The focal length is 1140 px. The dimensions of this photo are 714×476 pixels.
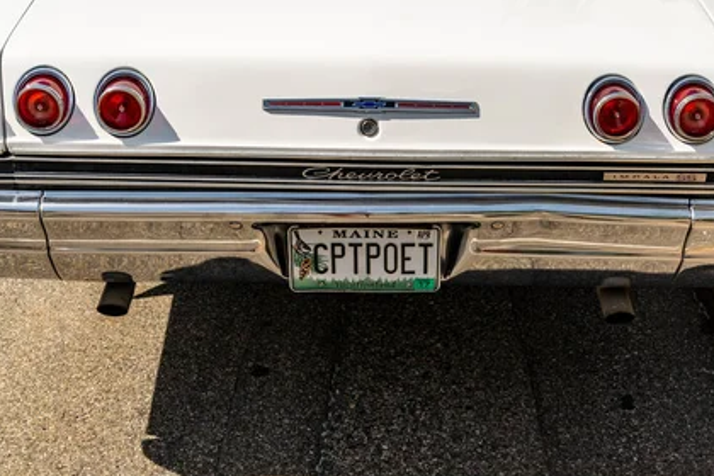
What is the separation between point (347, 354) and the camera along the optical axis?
3.87 m

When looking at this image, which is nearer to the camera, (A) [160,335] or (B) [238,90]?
(B) [238,90]

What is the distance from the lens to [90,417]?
3.55 metres

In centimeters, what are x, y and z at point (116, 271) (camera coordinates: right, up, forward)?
(-65, -9, 311)

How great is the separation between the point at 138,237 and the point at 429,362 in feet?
4.05

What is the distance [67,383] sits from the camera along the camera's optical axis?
3732 millimetres

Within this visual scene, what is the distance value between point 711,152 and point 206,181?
1.29 m

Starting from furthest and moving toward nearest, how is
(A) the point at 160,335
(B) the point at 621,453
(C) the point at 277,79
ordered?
(A) the point at 160,335
(B) the point at 621,453
(C) the point at 277,79

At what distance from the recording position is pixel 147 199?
9.67ft

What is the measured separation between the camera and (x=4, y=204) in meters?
2.95

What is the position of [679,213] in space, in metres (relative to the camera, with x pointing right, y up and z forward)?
(0.84, 0.06, 2.96)

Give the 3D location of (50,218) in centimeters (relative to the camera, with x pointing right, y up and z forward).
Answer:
(-79, 5, 296)

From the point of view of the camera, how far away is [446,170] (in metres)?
2.92

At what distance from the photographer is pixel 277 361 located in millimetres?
3830

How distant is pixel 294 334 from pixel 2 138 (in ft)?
4.60

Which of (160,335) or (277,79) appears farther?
(160,335)

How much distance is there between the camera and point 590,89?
2883 millimetres

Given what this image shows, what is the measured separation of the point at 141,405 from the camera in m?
3.61

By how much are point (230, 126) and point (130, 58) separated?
31 cm

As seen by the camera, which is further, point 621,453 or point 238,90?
point 621,453

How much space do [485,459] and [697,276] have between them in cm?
82

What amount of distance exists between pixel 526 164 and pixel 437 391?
1.04m

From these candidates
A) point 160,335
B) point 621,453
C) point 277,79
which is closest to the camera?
point 277,79
